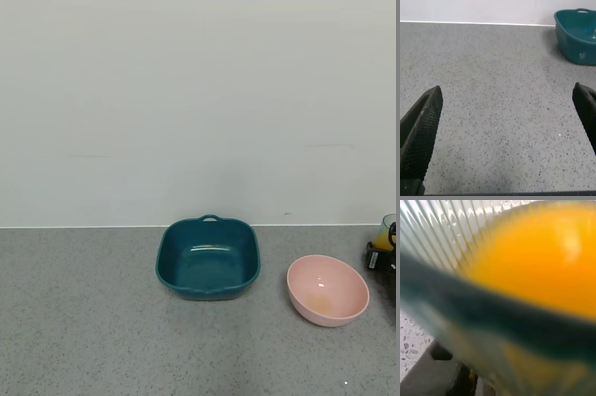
Prompt: What's the range from the camera to the spot at pixel (408, 338)? Roughly is fine. Say it as you would aloud.
Response: Thirteen centimetres

Prompt: The spot at pixel (410, 330) is how far from the camera? Roughly is fine. Say it as you would aloud.
Response: Thirteen centimetres

Prompt: How far does the spot at pixel (410, 330) sit from the spot at pixel (405, 314)? Roughly is fine. Say it as you would aloud.
Response: One centimetre

Prompt: How far into the scene is the spot at pixel (405, 314), counting from the camera? Roughly is fine. Say it as you would aloud.
Response: Fourteen centimetres

Prompt: What depth does the camera see the spot at pixel (412, 351) at? Roughly is fine. Say it as you would aloud.
Response: Thirteen centimetres

Prompt: Q: distance between the spot at pixel (412, 351) and the spot at pixel (408, 338)? Roughly is fine. Say it as you would aloud.
Response: One centimetre

